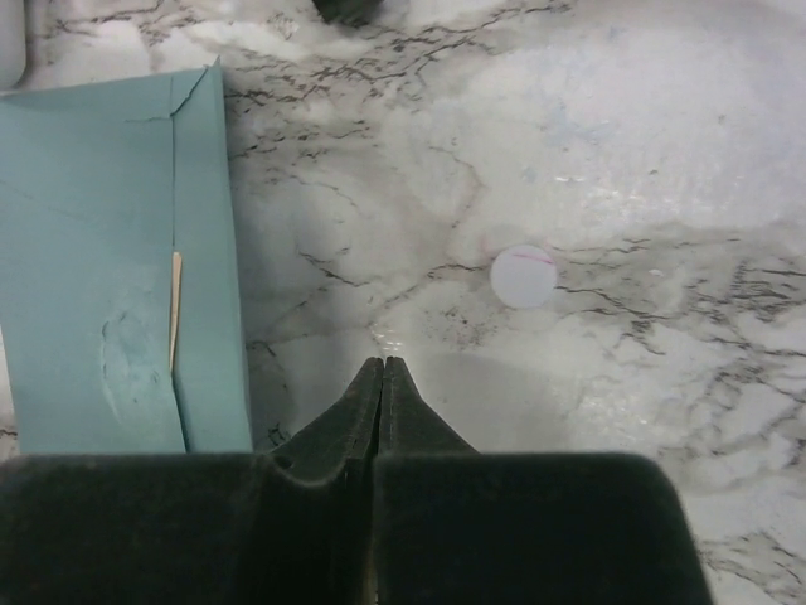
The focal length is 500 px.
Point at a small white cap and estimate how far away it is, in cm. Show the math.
Location: (524, 271)
Edge pixels: (491, 276), (556, 276)
Size in the image = 556 − 491 = 65 px
True size ≈ 1.9 cm
Distance from the camera = focal length × true size ÷ size in the image = 500 × 1.9 ÷ 65 = 14.6 cm
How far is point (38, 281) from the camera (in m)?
0.204
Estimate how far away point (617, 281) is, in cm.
16.1
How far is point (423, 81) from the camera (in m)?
0.165
